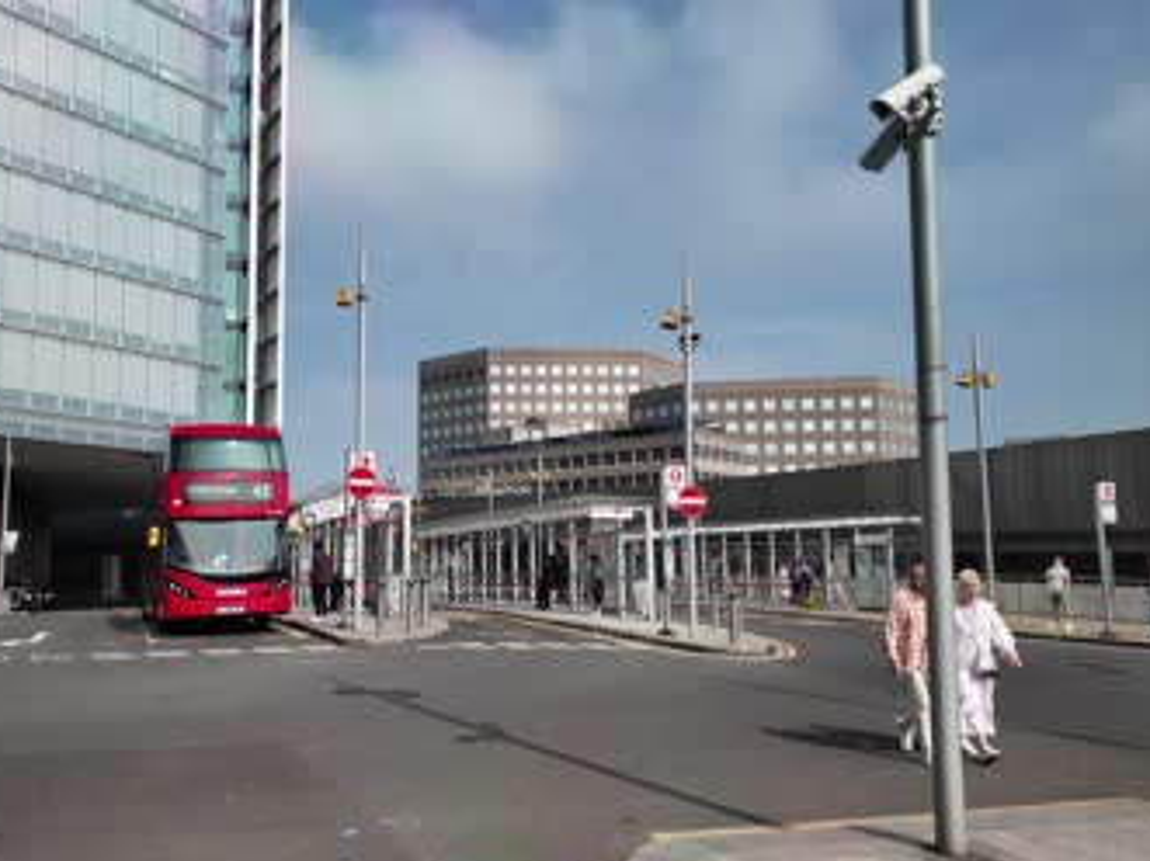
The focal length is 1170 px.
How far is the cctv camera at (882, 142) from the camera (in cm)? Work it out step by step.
Edge pixels: (905, 121), (866, 171)
True size ≈ 32.3 cm
Apparent size = √((905 - 866)² + (171 - 121)²) = 63 px
Depth = focal length × true size / apparent size = 1170 × 32.3 / 63 = 599.9 cm
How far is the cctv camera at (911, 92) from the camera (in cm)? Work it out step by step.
Edge pixels: (873, 114), (942, 68)
True size ≈ 40.9 cm
Apparent size = √((942 - 873)² + (114 - 68)²) = 83 px
Depth = focal length × true size / apparent size = 1170 × 40.9 / 83 = 576.5 cm
